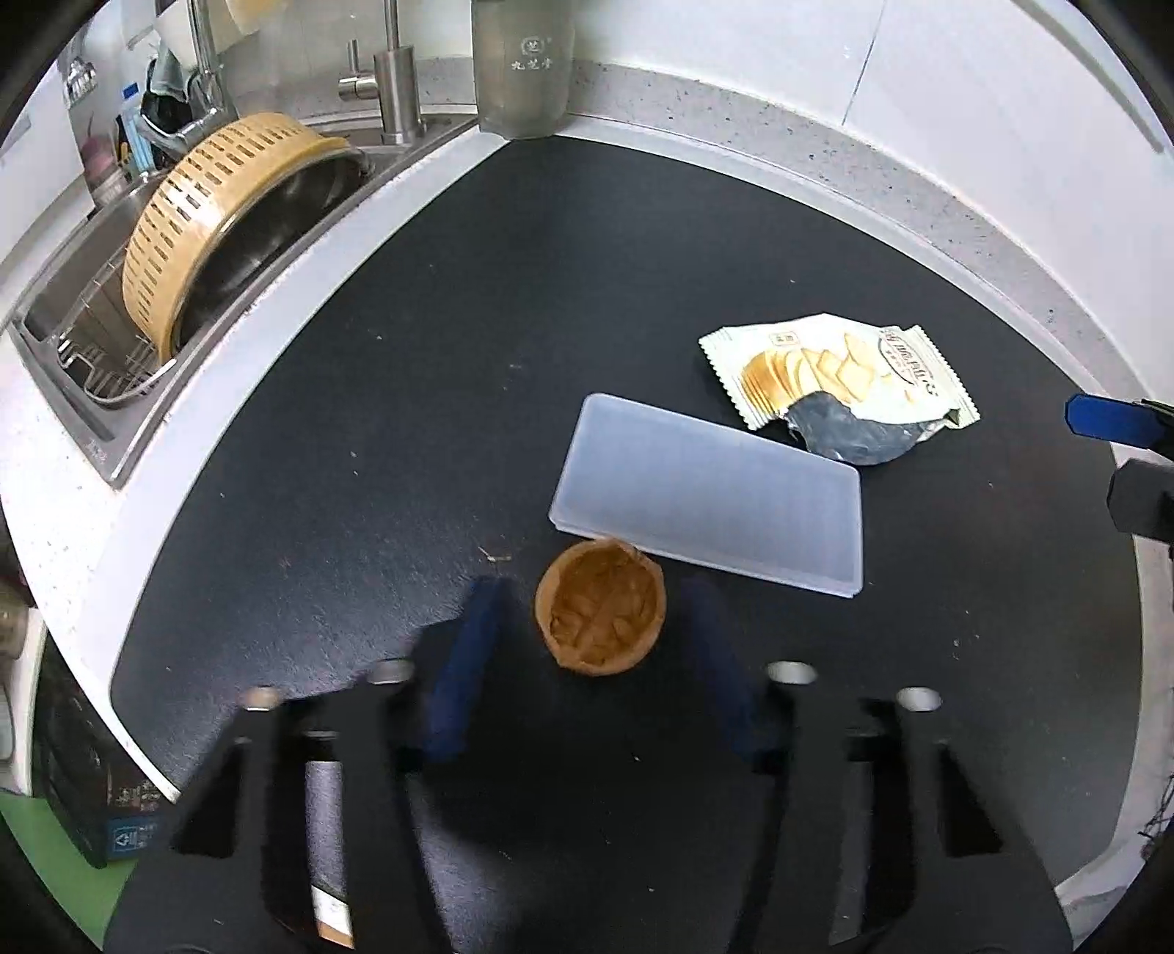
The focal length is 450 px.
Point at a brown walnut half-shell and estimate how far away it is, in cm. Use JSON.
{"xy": [601, 621], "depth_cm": 12.0}
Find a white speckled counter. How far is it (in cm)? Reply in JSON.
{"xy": [916, 199], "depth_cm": 26.8}
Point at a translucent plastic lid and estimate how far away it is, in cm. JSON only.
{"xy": [708, 499], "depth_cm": 14.2}
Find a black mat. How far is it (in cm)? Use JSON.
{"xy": [410, 381], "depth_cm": 16.2}
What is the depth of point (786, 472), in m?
0.148
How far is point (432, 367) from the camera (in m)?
0.166
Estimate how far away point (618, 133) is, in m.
0.302
